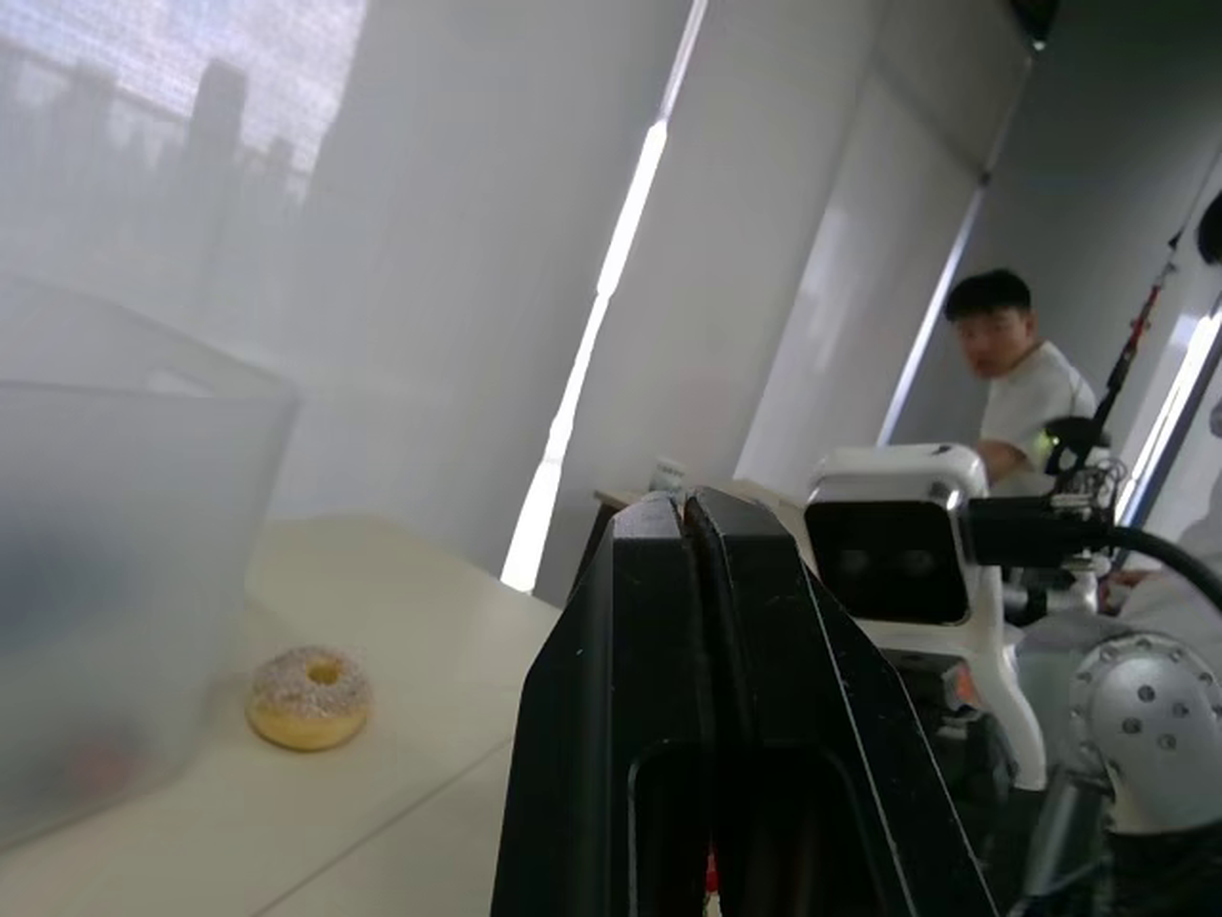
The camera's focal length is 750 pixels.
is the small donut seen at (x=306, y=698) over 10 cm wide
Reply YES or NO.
NO
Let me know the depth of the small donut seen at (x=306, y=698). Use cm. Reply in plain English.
The depth of the small donut seen at (x=306, y=698) is 46.5 cm.
